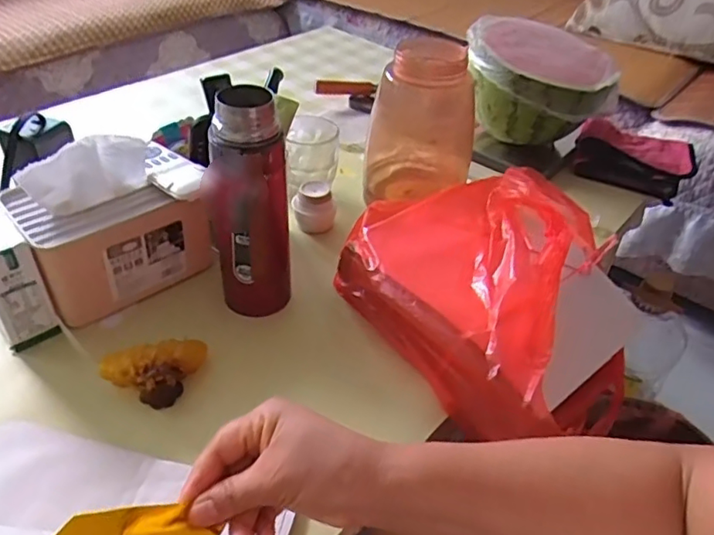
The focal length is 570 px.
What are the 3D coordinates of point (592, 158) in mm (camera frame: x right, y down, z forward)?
(330, -153, 803)

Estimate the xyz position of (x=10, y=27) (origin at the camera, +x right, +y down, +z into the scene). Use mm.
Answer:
(-755, -523, 1246)

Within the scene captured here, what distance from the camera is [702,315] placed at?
1236 millimetres

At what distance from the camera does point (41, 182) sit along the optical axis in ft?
1.71

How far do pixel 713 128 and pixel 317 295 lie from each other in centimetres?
94.7

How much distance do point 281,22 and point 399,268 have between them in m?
1.28

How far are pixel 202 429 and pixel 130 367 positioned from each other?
0.260 feet

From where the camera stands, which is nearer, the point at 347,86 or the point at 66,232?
the point at 66,232

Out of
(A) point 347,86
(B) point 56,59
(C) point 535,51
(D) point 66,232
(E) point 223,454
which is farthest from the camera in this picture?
(B) point 56,59

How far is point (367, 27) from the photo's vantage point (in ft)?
4.86

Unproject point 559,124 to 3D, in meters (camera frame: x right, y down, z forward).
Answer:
(0.266, -0.188, 0.753)

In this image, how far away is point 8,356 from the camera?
1.672ft

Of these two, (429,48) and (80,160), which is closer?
(80,160)

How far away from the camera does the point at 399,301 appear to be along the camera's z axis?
19.81 inches

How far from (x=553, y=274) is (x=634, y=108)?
936mm

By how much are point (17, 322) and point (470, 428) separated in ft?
1.31

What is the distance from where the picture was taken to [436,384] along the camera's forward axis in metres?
0.50

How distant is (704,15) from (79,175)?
1.55 meters

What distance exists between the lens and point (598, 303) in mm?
901

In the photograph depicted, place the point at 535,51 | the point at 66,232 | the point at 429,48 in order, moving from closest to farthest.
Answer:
the point at 66,232 < the point at 429,48 < the point at 535,51

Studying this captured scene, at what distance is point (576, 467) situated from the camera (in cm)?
35.1

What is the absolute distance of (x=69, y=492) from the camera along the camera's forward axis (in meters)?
0.41

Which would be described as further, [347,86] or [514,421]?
[347,86]
